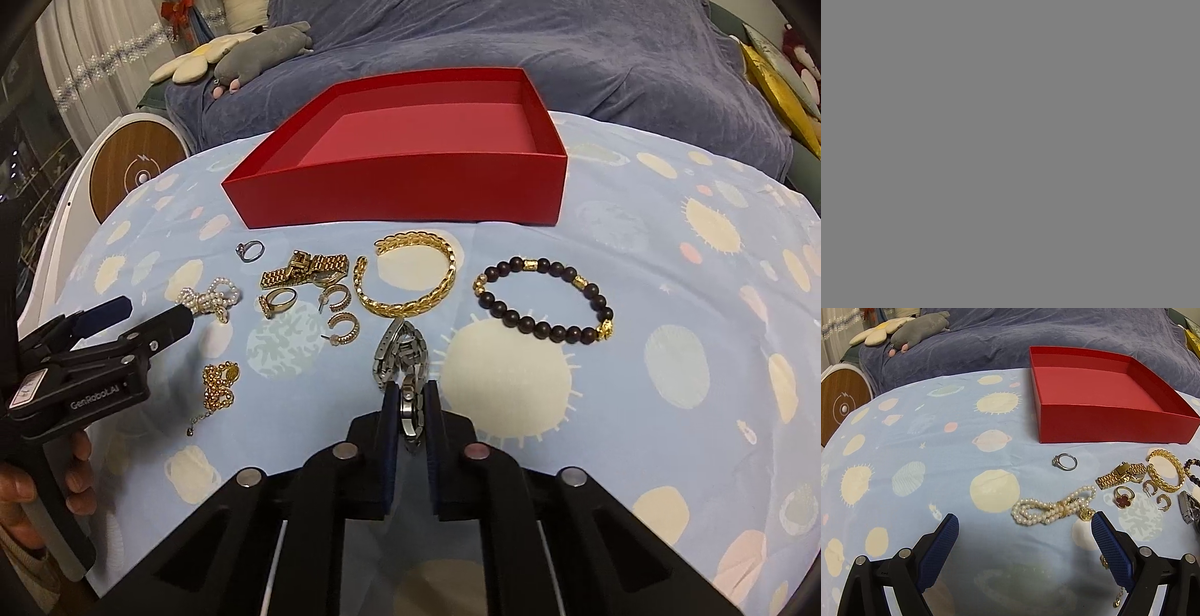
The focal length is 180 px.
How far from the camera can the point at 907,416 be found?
0.261 m

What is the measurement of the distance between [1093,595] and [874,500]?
23.1 centimetres

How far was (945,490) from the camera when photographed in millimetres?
162

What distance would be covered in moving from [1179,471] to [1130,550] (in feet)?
0.562

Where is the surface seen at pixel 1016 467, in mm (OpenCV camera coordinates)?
(6, 5, 172)

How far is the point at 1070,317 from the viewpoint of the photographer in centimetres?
79.0

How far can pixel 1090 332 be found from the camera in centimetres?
66.5

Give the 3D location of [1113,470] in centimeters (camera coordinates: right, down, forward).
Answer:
(10.0, 0.8, 15.3)

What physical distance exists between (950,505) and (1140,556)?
147 millimetres

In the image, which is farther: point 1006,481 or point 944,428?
point 944,428

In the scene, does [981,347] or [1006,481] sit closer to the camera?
[1006,481]

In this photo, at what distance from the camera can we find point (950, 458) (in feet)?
0.617

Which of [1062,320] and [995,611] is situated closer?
[995,611]

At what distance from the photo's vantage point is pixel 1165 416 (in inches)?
5.67

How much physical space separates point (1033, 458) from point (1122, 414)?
4.11 inches

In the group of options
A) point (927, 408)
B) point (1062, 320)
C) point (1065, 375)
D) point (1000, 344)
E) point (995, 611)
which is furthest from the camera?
point (1062, 320)

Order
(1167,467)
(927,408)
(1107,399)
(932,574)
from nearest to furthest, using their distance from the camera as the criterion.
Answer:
(932,574) → (1167,467) → (1107,399) → (927,408)

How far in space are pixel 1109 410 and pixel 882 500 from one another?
25.4 centimetres

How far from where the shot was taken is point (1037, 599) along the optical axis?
0.096 meters

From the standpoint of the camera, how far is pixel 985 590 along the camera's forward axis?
4.03 inches

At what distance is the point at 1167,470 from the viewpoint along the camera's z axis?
0.149m

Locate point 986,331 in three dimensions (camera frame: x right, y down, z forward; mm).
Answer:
(-140, -681, 754)

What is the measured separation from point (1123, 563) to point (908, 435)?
0.270 m
